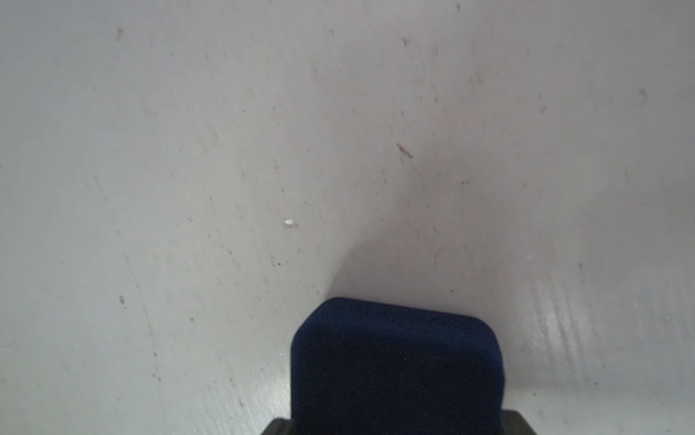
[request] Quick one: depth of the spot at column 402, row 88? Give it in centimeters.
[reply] 9.7
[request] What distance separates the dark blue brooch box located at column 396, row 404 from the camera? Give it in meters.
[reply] 0.086
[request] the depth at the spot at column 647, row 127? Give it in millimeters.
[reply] 84
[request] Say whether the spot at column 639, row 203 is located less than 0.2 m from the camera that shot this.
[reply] Yep.
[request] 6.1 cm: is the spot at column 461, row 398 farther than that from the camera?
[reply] Yep.
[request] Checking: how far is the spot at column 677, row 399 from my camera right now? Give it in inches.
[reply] 3.6
